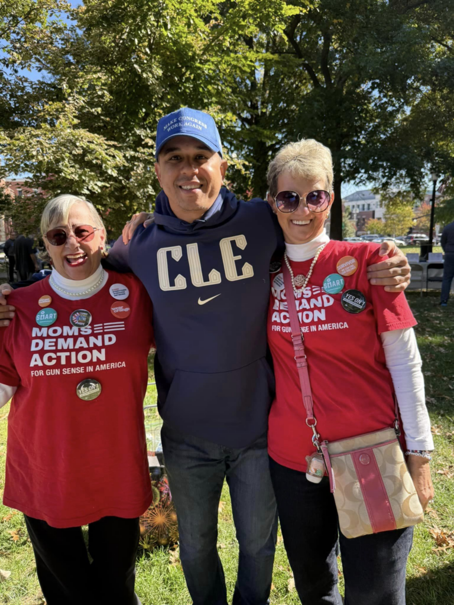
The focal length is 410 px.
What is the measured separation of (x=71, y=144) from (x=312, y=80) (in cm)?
1072

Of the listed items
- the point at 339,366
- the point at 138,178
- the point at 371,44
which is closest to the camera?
the point at 339,366

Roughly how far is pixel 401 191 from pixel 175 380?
16.5 meters

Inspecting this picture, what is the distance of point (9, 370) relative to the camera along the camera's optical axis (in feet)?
6.36

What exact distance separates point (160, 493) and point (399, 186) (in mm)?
13778

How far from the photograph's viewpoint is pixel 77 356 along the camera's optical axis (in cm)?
189

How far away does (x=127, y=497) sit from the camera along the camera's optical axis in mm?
2012

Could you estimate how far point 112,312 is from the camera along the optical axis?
80.6 inches

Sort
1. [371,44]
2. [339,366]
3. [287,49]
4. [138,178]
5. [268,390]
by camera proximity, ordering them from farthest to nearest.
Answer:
[287,49], [371,44], [138,178], [268,390], [339,366]

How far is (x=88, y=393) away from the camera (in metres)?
1.90

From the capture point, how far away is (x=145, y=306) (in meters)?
2.18

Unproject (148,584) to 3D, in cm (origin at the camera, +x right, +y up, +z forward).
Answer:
(-54, -191, 279)

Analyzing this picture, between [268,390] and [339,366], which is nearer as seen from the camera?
[339,366]

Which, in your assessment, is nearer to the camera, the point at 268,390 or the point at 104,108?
the point at 268,390

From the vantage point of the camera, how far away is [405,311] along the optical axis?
1.76m

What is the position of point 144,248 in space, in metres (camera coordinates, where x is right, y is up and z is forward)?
(-0.44, 0.29, 2.22)

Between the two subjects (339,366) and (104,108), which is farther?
(104,108)

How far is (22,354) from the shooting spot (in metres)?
1.90

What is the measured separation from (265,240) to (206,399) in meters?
0.87

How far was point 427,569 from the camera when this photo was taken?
2840 millimetres

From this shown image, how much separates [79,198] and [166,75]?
246 inches

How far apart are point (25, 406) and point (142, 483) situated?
2.23 feet

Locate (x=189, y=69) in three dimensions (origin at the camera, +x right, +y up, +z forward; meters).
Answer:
(-0.67, 4.15, 7.32)
